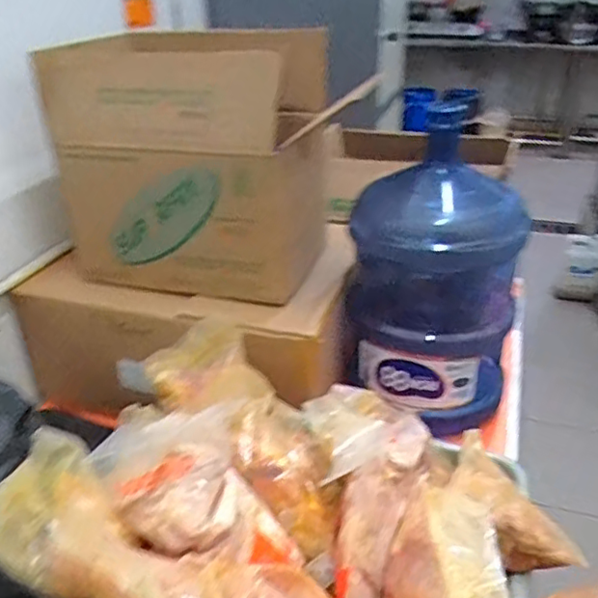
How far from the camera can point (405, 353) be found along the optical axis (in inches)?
34.98

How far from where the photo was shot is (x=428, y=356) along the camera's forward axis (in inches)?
34.71

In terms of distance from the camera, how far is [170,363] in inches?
31.28

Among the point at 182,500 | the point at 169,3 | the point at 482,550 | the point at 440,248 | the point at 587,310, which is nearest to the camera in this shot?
the point at 482,550

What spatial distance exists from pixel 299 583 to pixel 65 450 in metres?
0.267

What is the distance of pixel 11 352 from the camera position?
97.4cm

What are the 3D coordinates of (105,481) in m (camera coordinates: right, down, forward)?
(-0.198, 0.187, 0.618)

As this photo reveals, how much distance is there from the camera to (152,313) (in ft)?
2.917

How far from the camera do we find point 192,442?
0.609 m

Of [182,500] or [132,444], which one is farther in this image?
[132,444]

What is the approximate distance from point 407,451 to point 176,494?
0.230 meters

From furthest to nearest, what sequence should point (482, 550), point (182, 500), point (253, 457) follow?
point (253, 457)
point (182, 500)
point (482, 550)

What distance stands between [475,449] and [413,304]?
1.173ft

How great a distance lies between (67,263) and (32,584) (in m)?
0.553

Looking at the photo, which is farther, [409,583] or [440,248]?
[440,248]

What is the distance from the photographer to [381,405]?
750mm

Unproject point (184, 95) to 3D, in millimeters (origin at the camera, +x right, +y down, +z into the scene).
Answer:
(-151, -268, 797)

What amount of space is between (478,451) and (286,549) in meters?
0.218

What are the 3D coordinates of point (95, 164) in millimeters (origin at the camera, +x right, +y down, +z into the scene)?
(-292, -194, 870)

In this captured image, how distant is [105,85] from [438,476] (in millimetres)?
668

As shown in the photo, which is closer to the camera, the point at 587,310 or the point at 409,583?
the point at 409,583

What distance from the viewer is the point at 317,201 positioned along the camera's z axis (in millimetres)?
1024

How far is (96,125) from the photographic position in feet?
2.780
